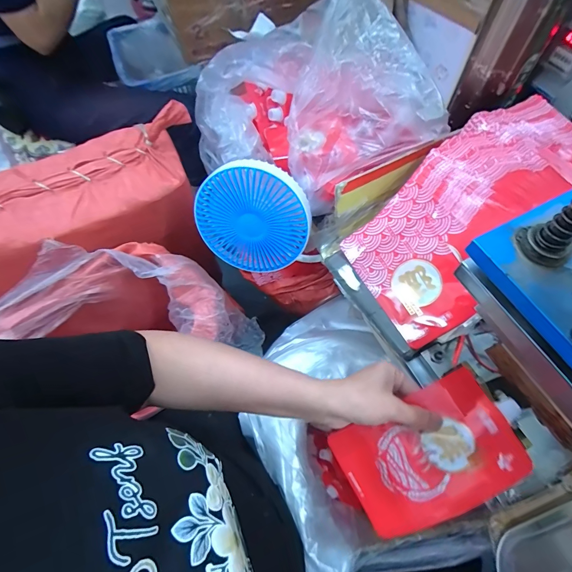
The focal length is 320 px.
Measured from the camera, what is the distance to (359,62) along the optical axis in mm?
419

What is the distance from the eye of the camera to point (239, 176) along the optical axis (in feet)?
1.391

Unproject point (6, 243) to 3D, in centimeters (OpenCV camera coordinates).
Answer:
(-41.2, -6.3, 49.4)

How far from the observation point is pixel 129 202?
53.1 cm

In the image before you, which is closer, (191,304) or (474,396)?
(474,396)

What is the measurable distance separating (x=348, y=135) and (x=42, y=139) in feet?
3.194

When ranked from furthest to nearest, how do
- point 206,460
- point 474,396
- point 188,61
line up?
point 188,61, point 474,396, point 206,460

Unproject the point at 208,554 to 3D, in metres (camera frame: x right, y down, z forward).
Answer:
(-0.050, 0.175, 0.214)

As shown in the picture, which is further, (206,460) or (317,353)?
(317,353)

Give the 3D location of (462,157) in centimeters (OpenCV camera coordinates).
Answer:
(24.4, -17.7, 43.6)

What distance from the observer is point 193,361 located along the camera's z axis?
1.093ft

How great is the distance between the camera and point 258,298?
1.238 m

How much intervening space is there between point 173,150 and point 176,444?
0.510m

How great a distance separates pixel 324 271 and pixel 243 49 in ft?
1.336

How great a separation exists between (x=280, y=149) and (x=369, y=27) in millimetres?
191

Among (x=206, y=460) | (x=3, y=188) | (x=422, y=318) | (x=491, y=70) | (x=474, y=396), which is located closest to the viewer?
(x=206, y=460)

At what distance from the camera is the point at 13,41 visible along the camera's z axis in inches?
29.24

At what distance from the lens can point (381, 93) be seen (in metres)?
0.429

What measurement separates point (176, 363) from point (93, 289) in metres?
0.300

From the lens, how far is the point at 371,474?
343 millimetres

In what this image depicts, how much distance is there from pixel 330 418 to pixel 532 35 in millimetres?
550

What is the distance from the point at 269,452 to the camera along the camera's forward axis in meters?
0.460

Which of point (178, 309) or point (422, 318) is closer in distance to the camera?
point (422, 318)
